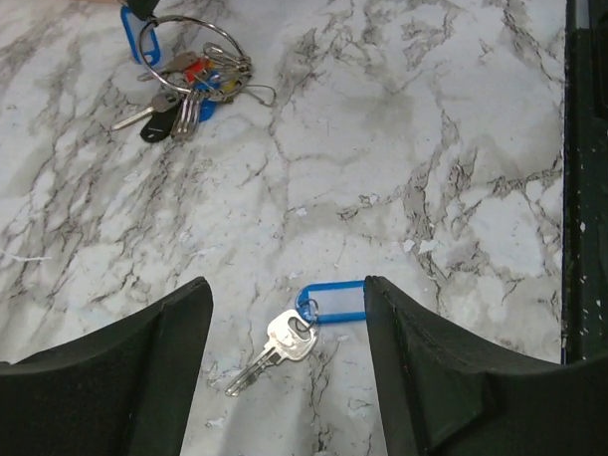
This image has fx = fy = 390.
From the camera, how far is the blue tag at pixel column 334, row 301?

That's 21.0 cm.

Which is the closer of the two, point column 152, row 174 or point column 554, row 257?

Point column 554, row 257 is closest.

hey which is further back, point column 347, row 430 or point column 541, row 436

Point column 347, row 430 is the more distant one.

Point column 482, row 40 nearer to the lens than point column 240, row 420?

no

